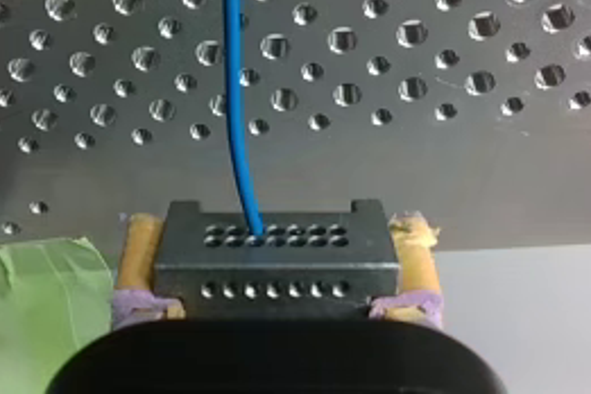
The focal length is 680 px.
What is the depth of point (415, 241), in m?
0.124
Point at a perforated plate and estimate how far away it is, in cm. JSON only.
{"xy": [521, 132], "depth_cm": 21.8}
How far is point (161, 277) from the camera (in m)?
0.110
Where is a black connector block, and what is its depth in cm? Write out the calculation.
Position in the image: (275, 257)
Endpoints: (155, 258), (397, 258)
Size in the image = 397 − 155 = 242 px
Real size ≈ 3.9 cm
Depth = focal length × real size / size in the image = 680 × 3.9 / 242 = 11.0 cm
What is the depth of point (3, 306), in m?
0.289
